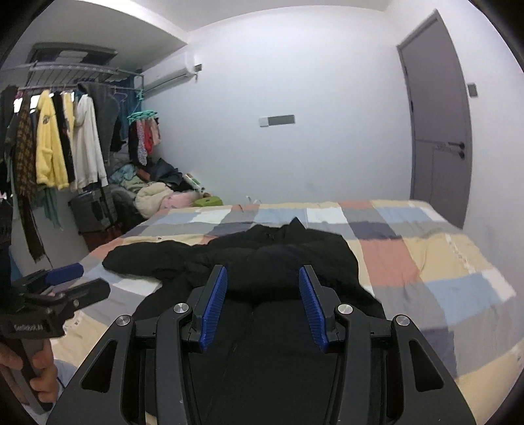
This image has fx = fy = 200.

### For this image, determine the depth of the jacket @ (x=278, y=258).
0.470 m

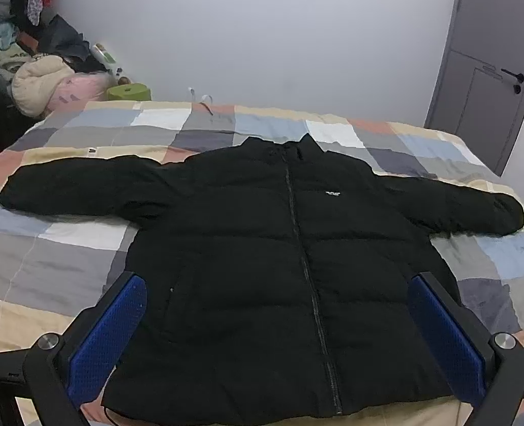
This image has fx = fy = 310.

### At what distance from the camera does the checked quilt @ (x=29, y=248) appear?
0.498 m

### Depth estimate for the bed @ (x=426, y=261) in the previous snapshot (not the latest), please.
0.469 m

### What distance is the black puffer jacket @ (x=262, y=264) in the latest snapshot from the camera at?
0.499 m

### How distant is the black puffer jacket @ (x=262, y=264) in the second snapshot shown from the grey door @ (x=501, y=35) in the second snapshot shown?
1.859 m

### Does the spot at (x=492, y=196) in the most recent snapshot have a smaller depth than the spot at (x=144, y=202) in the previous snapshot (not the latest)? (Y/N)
Y

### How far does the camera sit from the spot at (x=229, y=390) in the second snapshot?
0.312 m

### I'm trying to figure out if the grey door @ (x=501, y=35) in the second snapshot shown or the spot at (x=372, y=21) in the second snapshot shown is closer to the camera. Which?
the grey door @ (x=501, y=35) in the second snapshot shown

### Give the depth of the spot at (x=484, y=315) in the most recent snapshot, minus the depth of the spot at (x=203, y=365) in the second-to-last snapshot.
0.211 m

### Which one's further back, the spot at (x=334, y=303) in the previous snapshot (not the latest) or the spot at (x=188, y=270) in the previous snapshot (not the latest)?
the spot at (x=188, y=270) in the previous snapshot (not the latest)

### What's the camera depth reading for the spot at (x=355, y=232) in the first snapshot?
0.722 m

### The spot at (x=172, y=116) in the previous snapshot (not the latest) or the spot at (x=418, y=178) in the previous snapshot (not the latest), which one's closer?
the spot at (x=418, y=178) in the previous snapshot (not the latest)

